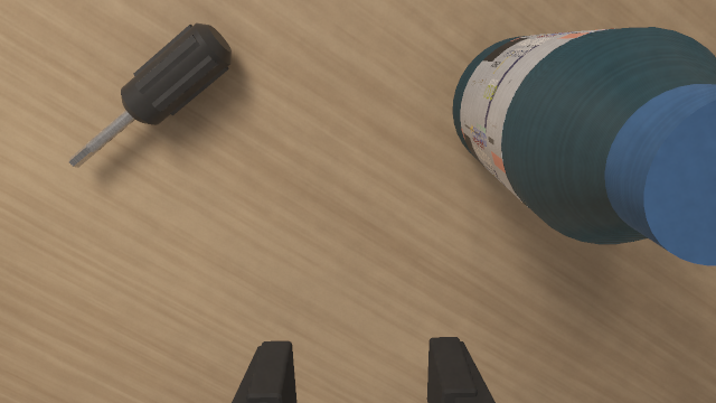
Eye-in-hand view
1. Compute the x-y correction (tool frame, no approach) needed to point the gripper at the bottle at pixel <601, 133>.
Right 4.7 cm, then up 5.1 cm.
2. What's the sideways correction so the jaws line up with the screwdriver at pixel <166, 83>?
Left 6.6 cm.
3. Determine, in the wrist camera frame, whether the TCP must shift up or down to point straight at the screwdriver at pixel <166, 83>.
Up.
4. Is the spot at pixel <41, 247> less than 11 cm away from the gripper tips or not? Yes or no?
No.
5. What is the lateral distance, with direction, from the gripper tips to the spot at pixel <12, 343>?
Left 15.9 cm.
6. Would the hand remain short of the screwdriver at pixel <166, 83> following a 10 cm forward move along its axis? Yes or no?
No.
